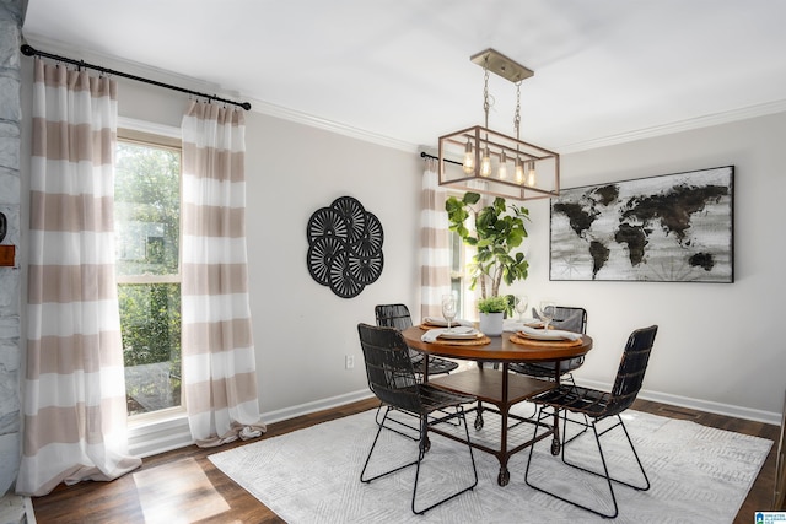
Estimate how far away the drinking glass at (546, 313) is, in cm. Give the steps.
Edge pixels: (547, 301), (545, 329)
True size ≈ 19.9 cm
Apparent size = √((547 - 545)² + (329 - 301)²) = 28 px
Focal length ≈ 460 px
Depth = focal length × true size / apparent size = 460 × 19.9 / 28 = 326.9 cm
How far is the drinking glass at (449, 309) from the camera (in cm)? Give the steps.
Edge pixels: (448, 293), (449, 330)
True size ≈ 24.0 cm
Apparent size = √((449 - 448)² + (330 - 293)²) = 37 px
Depth = focal length × true size / apparent size = 460 × 24.0 / 37 = 298.4 cm
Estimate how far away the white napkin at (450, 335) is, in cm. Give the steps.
Edge pixels: (421, 336), (478, 331)
True size ≈ 34.5 cm
Apparent size = √((478 - 421)² + (336 - 331)²) = 57 px
Depth = focal length × true size / apparent size = 460 × 34.5 / 57 = 278.4 cm
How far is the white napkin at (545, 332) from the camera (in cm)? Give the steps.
Edge pixels: (516, 332), (580, 337)
True size ≈ 38.6 cm
Apparent size = √((580 - 516)² + (337 - 332)²) = 64 px
Depth = focal length × true size / apparent size = 460 × 38.6 / 64 = 277.4 cm
